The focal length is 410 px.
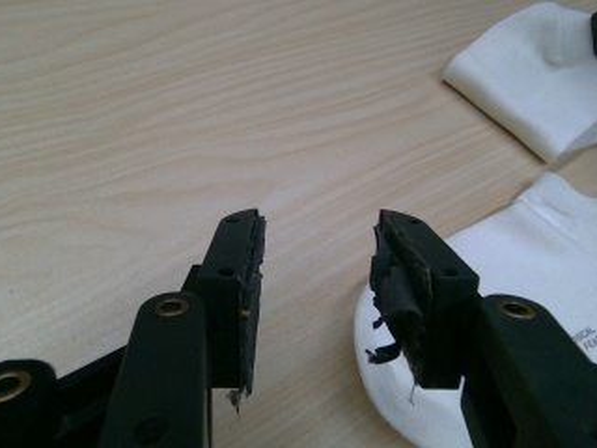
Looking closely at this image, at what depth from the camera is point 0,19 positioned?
0.201m

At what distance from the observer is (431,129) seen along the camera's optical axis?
228 mm

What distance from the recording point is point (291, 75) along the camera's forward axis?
0.747ft

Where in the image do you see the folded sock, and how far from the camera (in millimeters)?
(543, 79), 246 millimeters

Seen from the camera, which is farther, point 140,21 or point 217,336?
point 140,21

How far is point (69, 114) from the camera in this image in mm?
177

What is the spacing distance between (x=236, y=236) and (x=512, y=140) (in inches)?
8.30

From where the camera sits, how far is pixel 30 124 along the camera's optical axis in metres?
0.169

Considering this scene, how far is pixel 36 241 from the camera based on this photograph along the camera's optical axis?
0.141 m

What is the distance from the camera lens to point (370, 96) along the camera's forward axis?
0.233 meters

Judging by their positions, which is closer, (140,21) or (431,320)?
(431,320)

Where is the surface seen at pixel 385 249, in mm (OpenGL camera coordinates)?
(21, -6, -98)

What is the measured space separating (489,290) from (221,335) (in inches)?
5.31

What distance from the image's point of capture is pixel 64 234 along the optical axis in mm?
145

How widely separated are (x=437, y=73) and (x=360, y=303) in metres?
0.182

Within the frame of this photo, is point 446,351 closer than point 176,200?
Yes

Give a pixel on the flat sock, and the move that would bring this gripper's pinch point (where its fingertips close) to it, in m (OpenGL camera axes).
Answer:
(581, 280), offset (0.122, -0.019, -0.075)

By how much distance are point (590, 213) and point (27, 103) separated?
27.5 centimetres

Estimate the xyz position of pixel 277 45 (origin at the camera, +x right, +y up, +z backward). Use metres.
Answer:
(-0.013, 0.107, -0.240)
